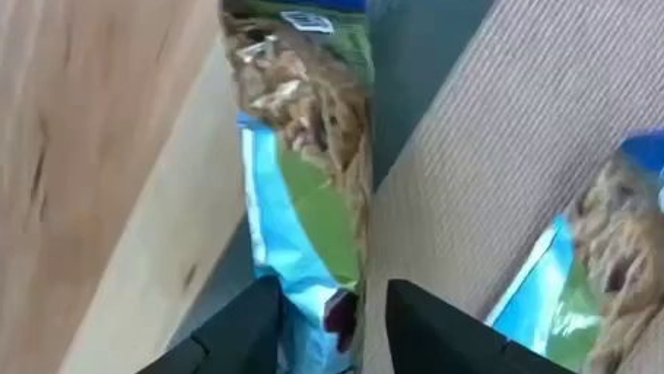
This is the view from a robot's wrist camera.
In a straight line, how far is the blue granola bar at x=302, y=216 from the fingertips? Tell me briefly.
The blue granola bar at x=302, y=216 sits 28 mm from the gripper's fingertips.

